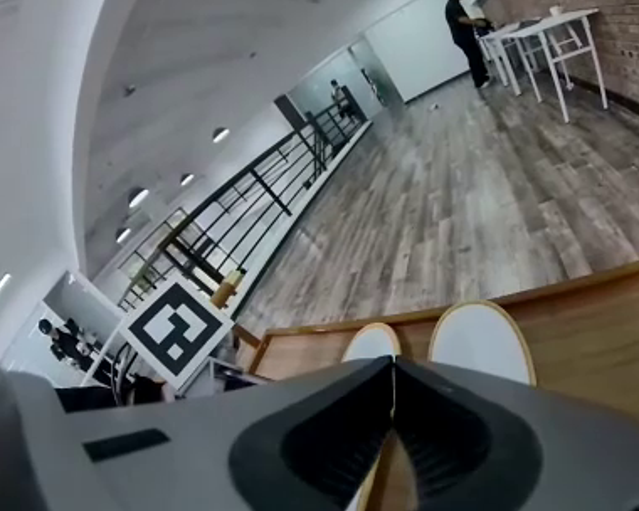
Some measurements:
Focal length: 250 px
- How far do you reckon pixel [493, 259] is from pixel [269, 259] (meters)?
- ~2.46 m
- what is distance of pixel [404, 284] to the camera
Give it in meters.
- ~1.32 m
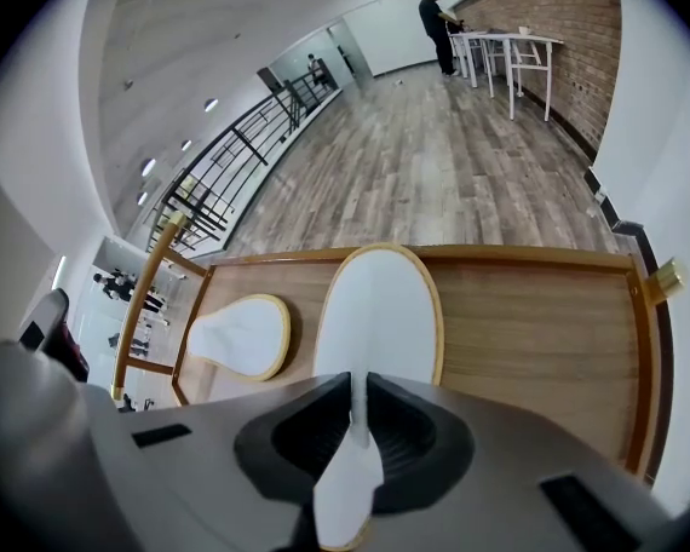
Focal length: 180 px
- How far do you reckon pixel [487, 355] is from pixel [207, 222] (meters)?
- ~2.99 m
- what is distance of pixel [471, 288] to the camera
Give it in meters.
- ~0.12 m
